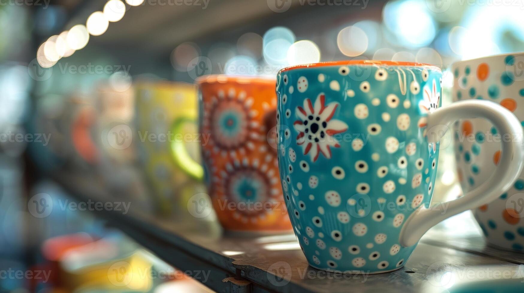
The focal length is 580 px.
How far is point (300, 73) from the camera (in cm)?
30.3
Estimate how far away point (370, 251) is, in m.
0.300
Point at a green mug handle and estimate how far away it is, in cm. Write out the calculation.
Location: (183, 151)
Edge pixels: (176, 119), (193, 178)
Apparent size = √((193 - 176)² + (178 - 119)²) = 61 px
Physical size ≈ 4.7 cm
Distance = focal length · physical size / apparent size = 580 · 4.7 / 61 = 44.7 cm
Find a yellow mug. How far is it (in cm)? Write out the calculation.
Location: (163, 137)
Edge pixels: (163, 81), (171, 212)
Apparent size = √((171 - 163)² + (212 - 81)²) = 131 px
Physical size ≈ 10.2 cm
Distance = focal length · physical size / apparent size = 580 · 10.2 / 131 = 45.2 cm
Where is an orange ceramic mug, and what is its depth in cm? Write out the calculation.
Location: (241, 152)
Edge pixels: (228, 77), (255, 230)
Apparent size = √((255 - 228)² + (230 - 77)²) = 155 px
Physical size ≈ 10.2 cm
Distance = focal length · physical size / apparent size = 580 · 10.2 / 155 = 38.2 cm
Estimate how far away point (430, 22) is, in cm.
63.9
